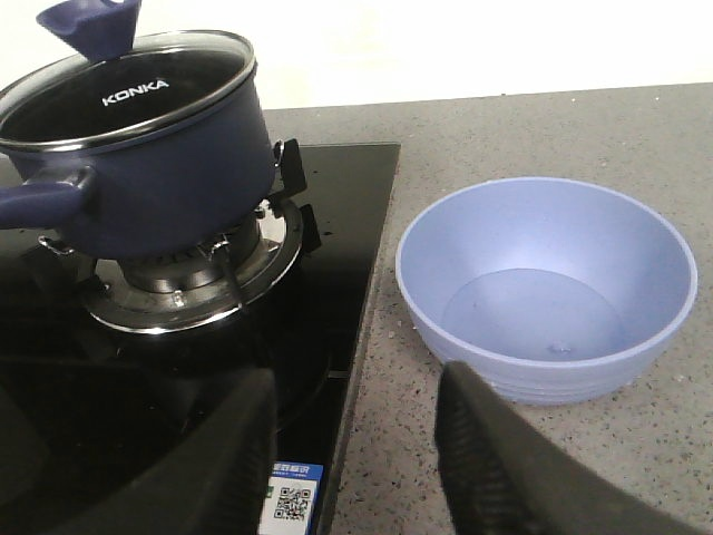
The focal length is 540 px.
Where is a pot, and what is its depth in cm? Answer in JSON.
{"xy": [139, 149], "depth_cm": 30.0}
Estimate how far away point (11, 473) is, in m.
0.310
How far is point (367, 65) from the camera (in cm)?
60.6
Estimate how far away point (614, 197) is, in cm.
32.2
